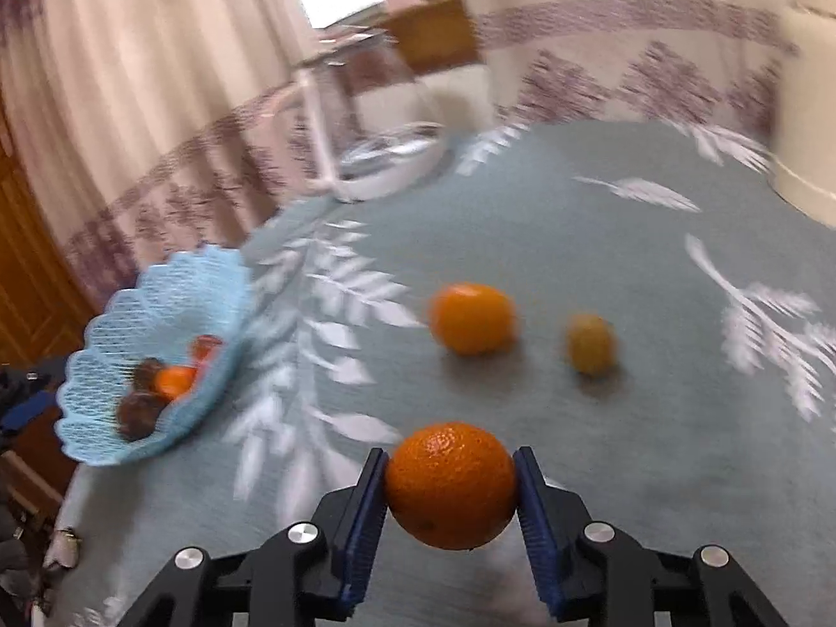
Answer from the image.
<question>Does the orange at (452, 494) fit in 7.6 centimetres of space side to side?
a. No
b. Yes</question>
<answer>b</answer>
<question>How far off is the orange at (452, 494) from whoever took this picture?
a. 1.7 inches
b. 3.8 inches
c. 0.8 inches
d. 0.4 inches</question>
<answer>b</answer>
